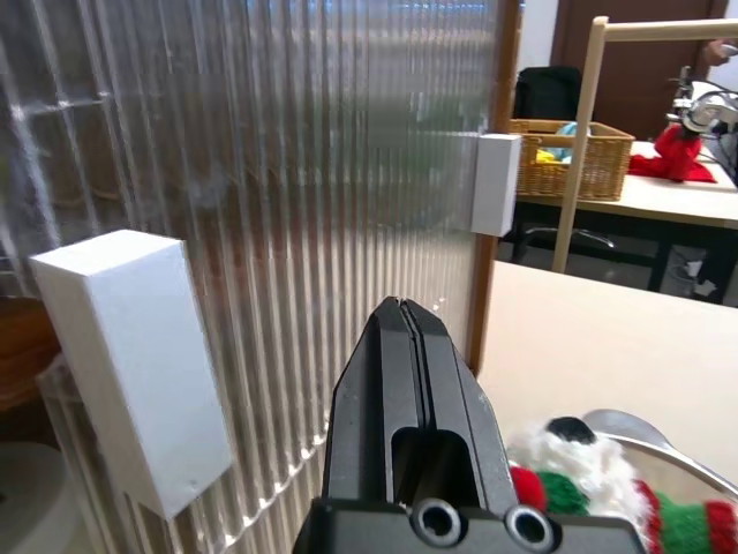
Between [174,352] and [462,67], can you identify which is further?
[462,67]

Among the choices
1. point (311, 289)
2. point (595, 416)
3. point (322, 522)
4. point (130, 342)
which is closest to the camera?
point (322, 522)

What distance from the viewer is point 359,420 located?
0.231 feet

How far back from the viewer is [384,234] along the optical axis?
7.45 inches

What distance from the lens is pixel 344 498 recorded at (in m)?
0.06

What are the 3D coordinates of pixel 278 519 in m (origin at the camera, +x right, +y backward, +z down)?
(-0.031, -0.159, 0.084)

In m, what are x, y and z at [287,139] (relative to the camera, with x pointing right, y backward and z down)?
(-0.021, -0.121, -0.038)

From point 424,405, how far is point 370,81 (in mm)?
122

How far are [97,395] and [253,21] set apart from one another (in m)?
0.09

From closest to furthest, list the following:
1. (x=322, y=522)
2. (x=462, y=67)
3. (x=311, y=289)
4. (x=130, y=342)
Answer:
1. (x=322, y=522)
2. (x=130, y=342)
3. (x=311, y=289)
4. (x=462, y=67)

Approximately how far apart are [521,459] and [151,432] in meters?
0.16

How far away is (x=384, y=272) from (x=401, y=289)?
0.02 meters

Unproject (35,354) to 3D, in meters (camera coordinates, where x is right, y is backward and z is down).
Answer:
(-0.067, -0.092, 0.015)

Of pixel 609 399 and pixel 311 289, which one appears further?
pixel 609 399

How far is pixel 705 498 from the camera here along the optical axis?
24.4cm

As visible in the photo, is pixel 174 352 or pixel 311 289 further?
pixel 311 289

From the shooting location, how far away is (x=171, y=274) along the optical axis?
0.08 m

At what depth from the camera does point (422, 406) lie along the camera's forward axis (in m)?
0.07

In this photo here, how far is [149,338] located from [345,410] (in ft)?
0.12

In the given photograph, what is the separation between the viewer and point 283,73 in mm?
116

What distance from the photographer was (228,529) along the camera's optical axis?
138mm

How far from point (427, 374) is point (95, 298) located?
0.177ft

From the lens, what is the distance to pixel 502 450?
0.225 ft
